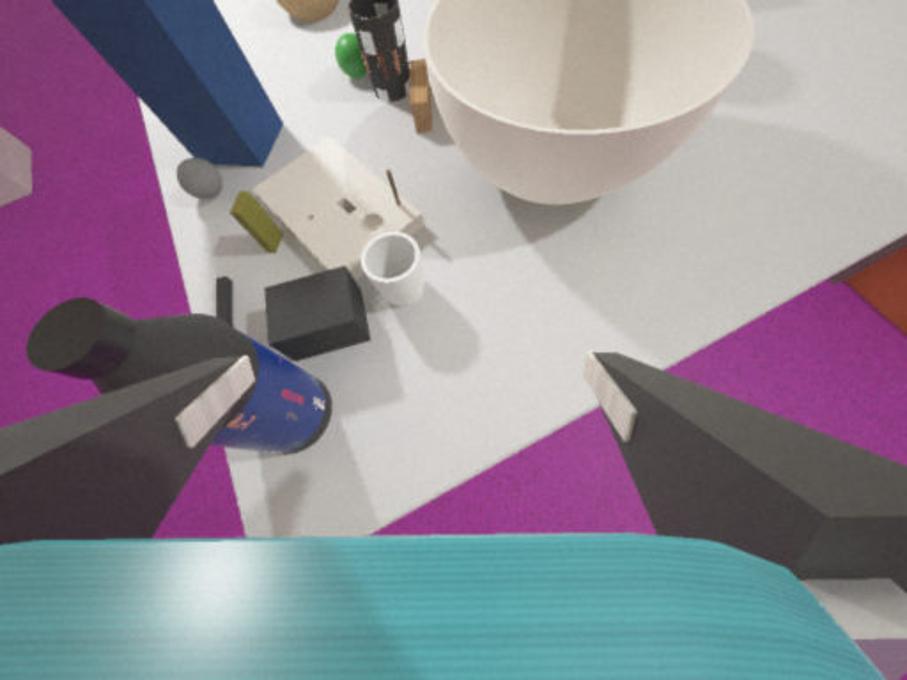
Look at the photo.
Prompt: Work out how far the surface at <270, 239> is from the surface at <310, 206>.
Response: 5.1 centimetres

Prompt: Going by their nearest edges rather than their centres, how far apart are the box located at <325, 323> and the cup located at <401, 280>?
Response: 1.5 centimetres

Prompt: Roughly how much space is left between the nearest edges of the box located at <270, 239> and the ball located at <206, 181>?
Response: 8.2 centimetres

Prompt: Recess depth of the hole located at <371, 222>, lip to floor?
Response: 0.8 centimetres

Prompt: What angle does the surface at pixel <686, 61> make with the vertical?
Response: 17 deg

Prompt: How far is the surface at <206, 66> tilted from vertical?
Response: 0 deg

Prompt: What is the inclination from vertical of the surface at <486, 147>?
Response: 9 deg

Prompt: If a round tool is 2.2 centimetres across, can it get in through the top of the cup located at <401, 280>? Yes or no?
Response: yes

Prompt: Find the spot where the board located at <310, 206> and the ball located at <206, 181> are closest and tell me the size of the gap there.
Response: 4.1 centimetres

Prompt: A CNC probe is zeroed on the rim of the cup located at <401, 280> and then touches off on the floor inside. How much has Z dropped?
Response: 4.7 centimetres

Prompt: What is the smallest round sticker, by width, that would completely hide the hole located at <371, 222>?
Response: 2.2 centimetres

